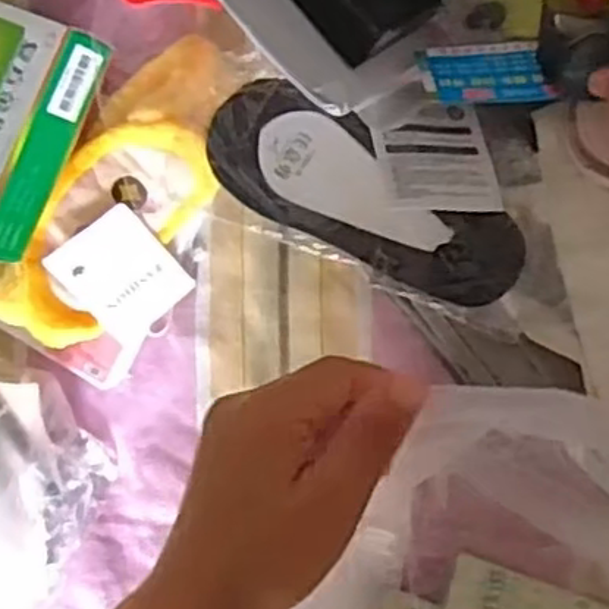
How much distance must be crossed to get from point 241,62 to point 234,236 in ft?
0.386

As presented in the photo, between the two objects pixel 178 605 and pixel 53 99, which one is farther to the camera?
pixel 53 99

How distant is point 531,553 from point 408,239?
245mm

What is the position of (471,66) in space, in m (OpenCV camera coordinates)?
(0.096, -0.137, 0.512)

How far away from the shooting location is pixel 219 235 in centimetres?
61.7

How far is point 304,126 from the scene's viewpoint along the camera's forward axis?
21.59 inches

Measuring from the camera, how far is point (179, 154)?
0.560m

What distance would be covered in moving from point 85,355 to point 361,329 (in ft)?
0.632

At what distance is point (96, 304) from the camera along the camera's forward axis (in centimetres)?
61.4

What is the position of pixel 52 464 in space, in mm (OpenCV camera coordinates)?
(-170, 105, 633)

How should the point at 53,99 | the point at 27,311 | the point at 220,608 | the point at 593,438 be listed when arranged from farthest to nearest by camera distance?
the point at 27,311, the point at 53,99, the point at 593,438, the point at 220,608

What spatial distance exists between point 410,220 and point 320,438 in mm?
204

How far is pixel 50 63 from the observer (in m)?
0.550

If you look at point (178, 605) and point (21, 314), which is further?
point (21, 314)

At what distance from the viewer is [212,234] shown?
61.8 centimetres

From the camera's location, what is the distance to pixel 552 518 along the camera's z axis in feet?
1.730

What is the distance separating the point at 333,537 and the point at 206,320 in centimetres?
31.4

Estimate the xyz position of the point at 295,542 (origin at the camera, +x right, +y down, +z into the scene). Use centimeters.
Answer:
(-0.3, 8.4, 33.9)

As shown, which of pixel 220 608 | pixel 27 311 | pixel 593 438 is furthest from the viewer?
pixel 27 311

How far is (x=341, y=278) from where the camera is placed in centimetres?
60.3

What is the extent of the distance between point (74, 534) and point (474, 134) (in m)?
0.395

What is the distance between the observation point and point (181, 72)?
0.558 meters
